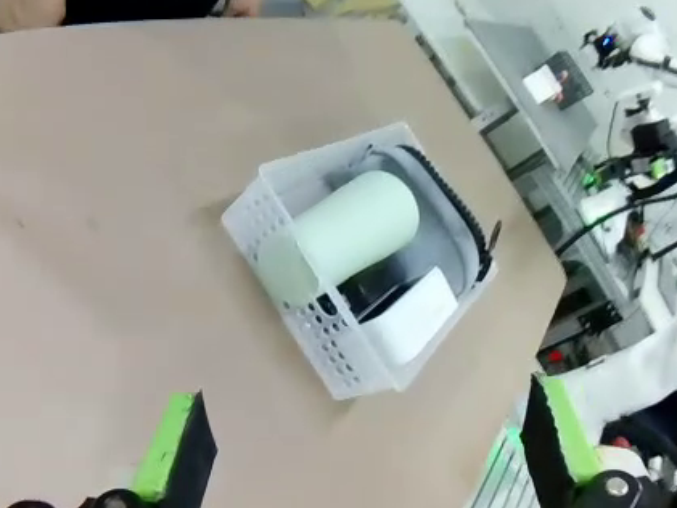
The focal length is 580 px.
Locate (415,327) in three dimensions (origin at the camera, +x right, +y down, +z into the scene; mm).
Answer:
(68, 65, 512)

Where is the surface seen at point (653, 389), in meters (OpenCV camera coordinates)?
(0.498, 0.220, 0.816)

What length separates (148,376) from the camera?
0.389m

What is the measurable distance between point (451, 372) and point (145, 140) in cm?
40.7

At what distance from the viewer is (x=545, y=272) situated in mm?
968

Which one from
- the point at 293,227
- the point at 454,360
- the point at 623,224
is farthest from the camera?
the point at 623,224

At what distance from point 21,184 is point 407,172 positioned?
0.380m

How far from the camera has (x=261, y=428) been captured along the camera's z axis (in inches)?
17.24

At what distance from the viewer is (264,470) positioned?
42.2 cm

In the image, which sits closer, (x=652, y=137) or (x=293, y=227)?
(x=293, y=227)

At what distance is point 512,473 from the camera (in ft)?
2.923

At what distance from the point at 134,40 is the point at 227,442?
1.249 ft

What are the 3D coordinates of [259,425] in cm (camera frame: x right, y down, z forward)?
(-6.0, 13.3, 43.8)

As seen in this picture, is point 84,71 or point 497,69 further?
point 497,69

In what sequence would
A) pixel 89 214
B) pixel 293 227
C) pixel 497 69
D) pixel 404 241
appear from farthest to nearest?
pixel 497 69 → pixel 404 241 → pixel 293 227 → pixel 89 214

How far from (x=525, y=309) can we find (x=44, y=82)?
707 millimetres

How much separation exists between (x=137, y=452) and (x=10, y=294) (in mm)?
133

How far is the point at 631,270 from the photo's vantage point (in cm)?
192.8

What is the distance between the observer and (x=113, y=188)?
434mm

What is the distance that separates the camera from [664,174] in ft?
2.516

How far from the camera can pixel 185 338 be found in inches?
16.76

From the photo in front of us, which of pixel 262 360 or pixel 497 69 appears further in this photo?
pixel 497 69

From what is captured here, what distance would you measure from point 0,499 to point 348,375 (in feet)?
0.954
